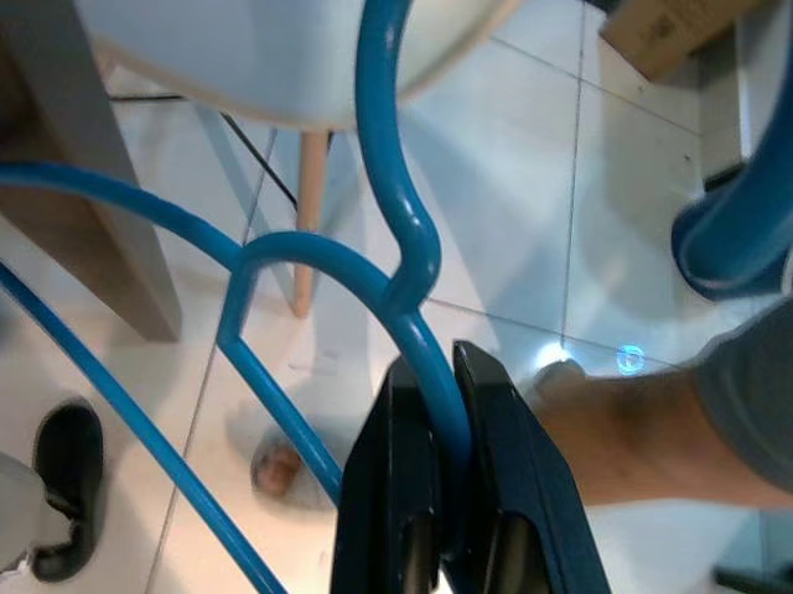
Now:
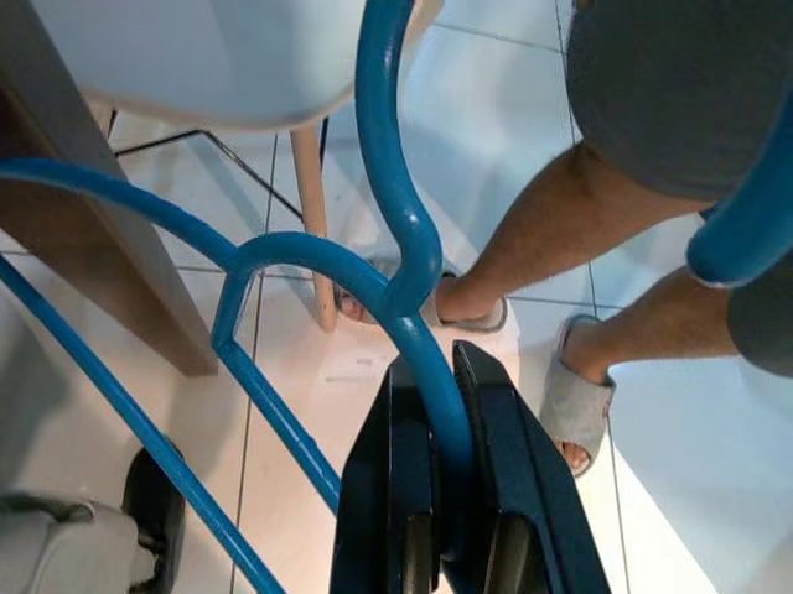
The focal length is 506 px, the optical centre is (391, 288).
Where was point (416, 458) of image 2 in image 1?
on the gripper
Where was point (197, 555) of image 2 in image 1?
[121, 522]
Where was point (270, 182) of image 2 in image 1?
[266, 159]
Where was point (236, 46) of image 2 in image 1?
[263, 24]
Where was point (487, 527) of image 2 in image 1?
on the gripper
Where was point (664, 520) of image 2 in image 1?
hidden
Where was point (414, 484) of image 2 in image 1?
on the gripper
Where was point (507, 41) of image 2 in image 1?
[530, 57]
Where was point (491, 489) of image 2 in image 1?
on the gripper
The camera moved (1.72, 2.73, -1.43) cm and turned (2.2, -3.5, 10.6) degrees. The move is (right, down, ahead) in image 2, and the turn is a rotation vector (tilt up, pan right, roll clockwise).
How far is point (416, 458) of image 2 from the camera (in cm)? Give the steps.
In image 1: it moves with the camera, so can't triangulate
Depth by eye ≈ 7.1 cm
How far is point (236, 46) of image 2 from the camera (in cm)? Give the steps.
In image 1: (263, 24)
Lens distortion: small
Without the rotation = (263, 24) rotated by (-2.2, 3.5, -10.6) degrees = (254, 76)
Parallax in y = 76 - 46 = 30 px
Pixels from centre = 76 - 288 = -212 px
Depth = (focal length * move down - pixels from centre * move ahead) / parallax = (506 * 2.73 - (-212) * (-1.43)) / 30 = (1381.38 - 303.16) / 30 = 1078.22 / 30 = 35.9 cm
